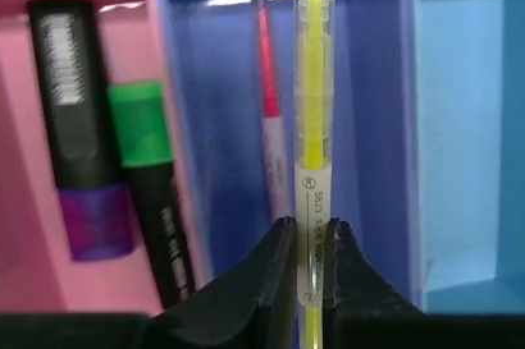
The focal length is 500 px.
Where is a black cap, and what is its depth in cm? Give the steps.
Position in the image: (74, 132)
Opposite edges: (42, 98), (106, 87)
Apparent size = √((106 - 42)² + (98 - 87)²) = 65 px
Actual size ≈ 2.4 cm
Depth = focal length · actual size / apparent size = 500 · 2.4 / 65 = 18.5 cm
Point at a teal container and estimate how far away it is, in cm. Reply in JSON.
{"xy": [506, 108], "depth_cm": 24.3}
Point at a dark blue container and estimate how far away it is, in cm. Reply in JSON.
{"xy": [371, 93], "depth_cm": 20.0}
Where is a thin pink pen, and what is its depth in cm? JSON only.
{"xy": [269, 108], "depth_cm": 22.2}
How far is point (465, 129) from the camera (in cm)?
24.6
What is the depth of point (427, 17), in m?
0.227
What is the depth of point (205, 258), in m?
0.166
